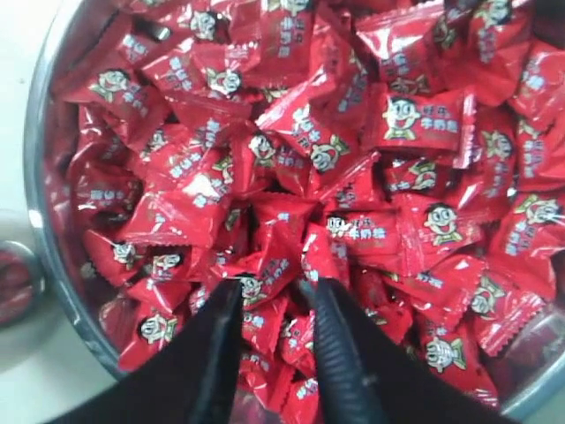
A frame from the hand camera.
Query: Operator question: how far should I jog the arm left/right and up/down to center on the steel bowl at 79,22 (mm)?
Result: Translate 82mm left and 75mm up.
Query: How far ahead of the fingertips, in the direction they point, is the steel bowl at 79,22 (mm)?
Result: 94mm forward.
